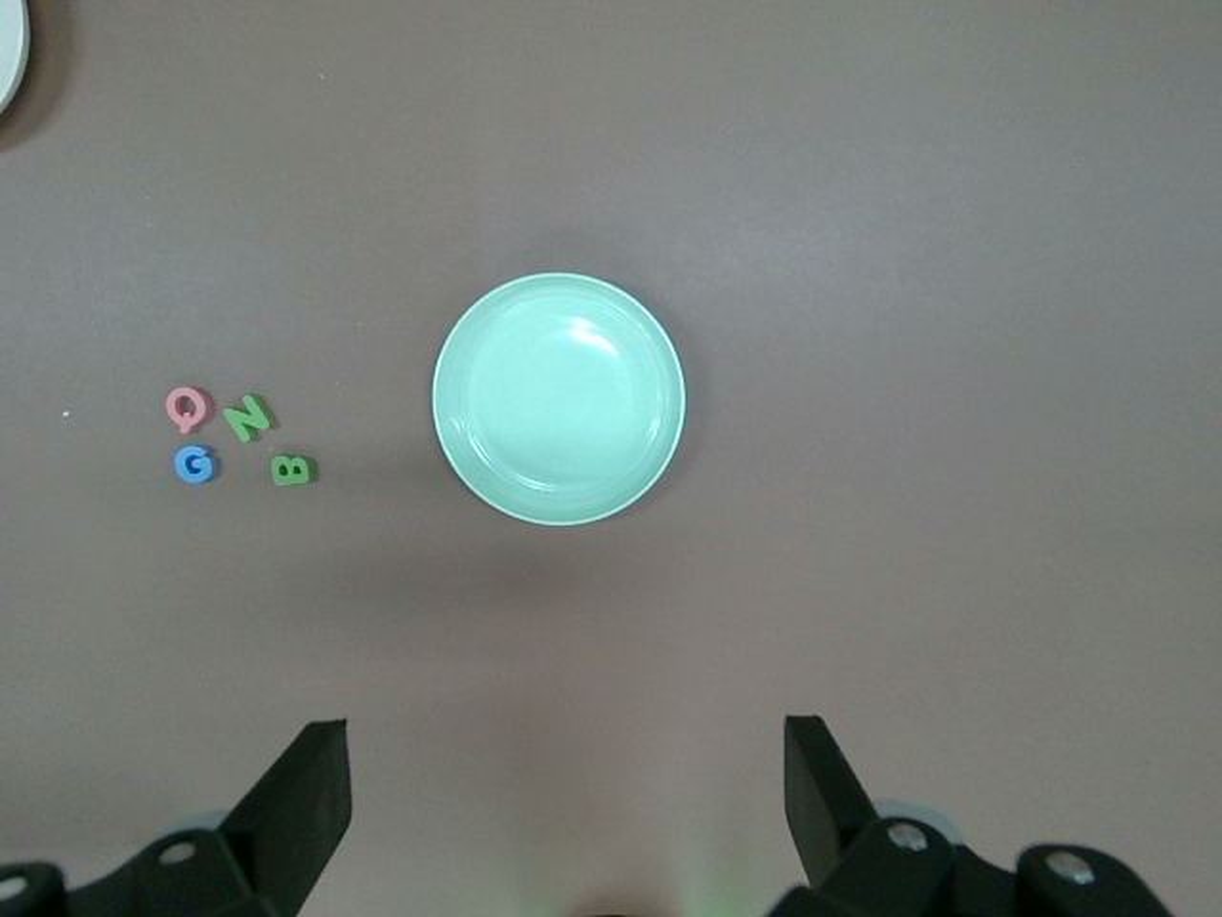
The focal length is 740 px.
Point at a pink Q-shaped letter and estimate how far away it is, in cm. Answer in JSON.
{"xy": [188, 405], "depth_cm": 61.4}
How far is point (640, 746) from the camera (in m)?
0.653
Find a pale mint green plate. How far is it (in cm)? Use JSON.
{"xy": [558, 383], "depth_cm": 59.9}
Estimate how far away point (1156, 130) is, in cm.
55.9
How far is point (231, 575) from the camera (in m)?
0.639
